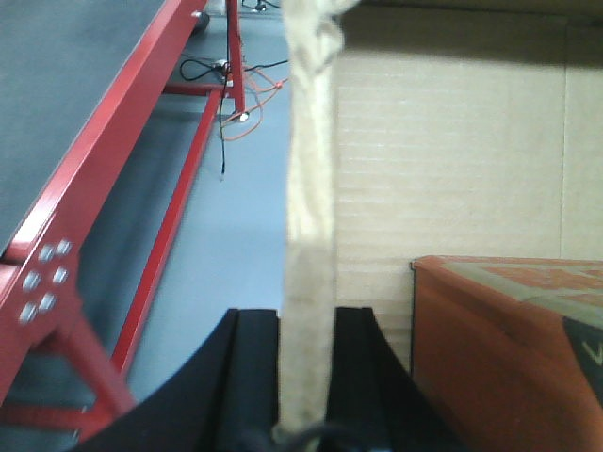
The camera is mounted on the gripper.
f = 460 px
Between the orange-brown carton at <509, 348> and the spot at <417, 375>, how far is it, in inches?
3.2 inches.
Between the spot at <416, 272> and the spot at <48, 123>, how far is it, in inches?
26.1 inches.
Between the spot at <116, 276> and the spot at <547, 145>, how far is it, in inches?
39.7 inches.
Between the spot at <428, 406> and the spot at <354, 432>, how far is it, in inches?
0.5 inches.
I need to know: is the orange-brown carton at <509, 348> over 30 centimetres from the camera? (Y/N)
N.
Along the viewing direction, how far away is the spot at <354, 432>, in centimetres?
7.3 centimetres.
